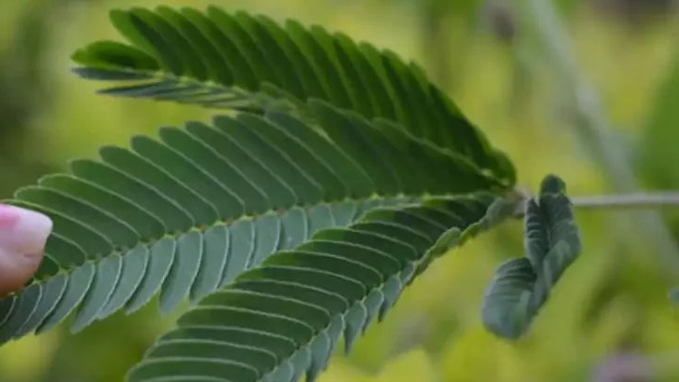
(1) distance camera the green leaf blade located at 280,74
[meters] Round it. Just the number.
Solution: 0.19
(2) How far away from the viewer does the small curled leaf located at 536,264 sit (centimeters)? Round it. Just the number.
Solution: 17
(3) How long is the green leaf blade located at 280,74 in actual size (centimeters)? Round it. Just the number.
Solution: 5
